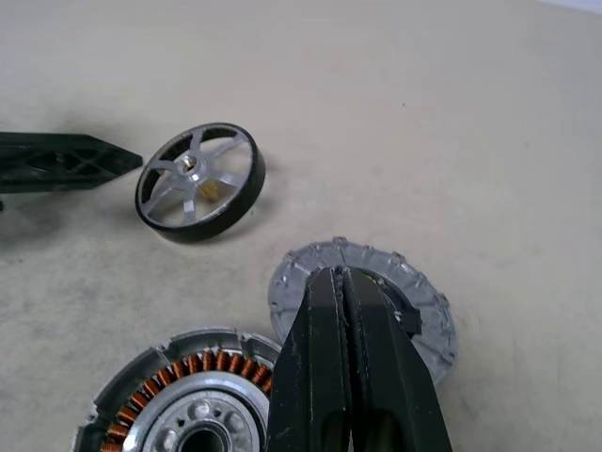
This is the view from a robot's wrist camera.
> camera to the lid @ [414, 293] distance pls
Close to 17.6 centimetres.
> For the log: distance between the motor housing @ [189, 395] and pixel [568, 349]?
roughly 16.1 centimetres
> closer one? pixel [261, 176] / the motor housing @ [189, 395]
The motor housing @ [189, 395] is nearer the lens.
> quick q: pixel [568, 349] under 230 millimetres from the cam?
Yes.
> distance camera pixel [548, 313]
Around 17.2 centimetres.
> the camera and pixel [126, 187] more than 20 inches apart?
No.
